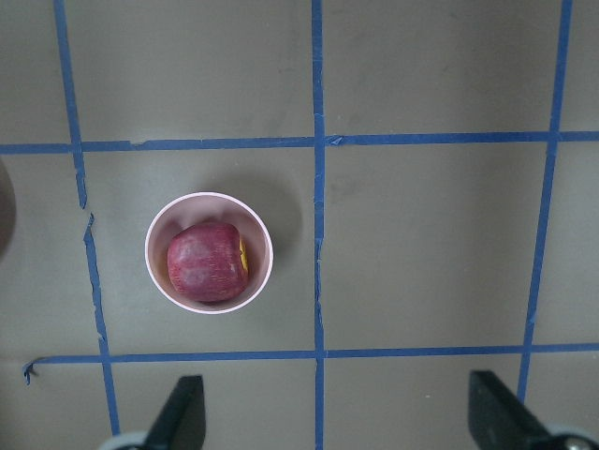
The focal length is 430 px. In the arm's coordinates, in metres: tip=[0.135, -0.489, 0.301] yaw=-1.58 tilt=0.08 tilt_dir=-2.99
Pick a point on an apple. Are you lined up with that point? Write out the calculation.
Apple: pixel (207, 262)
Spot straight below the gripper: (311, 230)
Gap right in the image ≈ -0.095 m
Gap up in the image ≈ -0.014 m
Image right, in the arm's axes = (cos(yaw), sin(yaw)) = (cos(-1.58), sin(-1.58)) = (-0.009, -1.000)
Image up, in the arm's axes = (-sin(yaw), cos(yaw)) = (1.000, -0.009)
Move = gap right × image right + gap up × image up = -0.095 × (-0.009, -1.000) + (-0.014) × (1.000, -0.009) = (-0.013, 0.095) m
New position = tip + move = (0.135, -0.489) + (-0.013, 0.095) = (0.122, -0.394) m
Distance to move = √((-0.013)² + 0.095²) = 0.096 m
Lined up (within 0.02 m)? 0.096 ≥ 0.02, so no
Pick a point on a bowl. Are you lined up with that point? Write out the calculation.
Bowl: pixel (190, 210)
Spot straight below the gripper: (311, 230)
Gap right in the image ≈ -0.120 m
Gap up in the image ≈ 0.026 m
Image right, in the arm's axes = (cos(yaw), sin(yaw)) = (cos(-1.58), sin(-1.58)) = (-0.009, -1.000)
Image up, in the arm's axes = (-sin(yaw), cos(yaw)) = (1.000, -0.009)
Move = gap right × image right + gap up × image up = -0.120 × (-0.009, -1.000) + 0.026 × (1.000, -0.009) = (0.027, 0.120) m
New position = tip + move = (0.135, -0.489) + (0.027, 0.120) = (0.162, -0.369) m
Distance to move = √(0.027² + 0.120²) = 0.123 m
Lined up (within 0.02 m)? 0.123 ≥ 0.02, so no
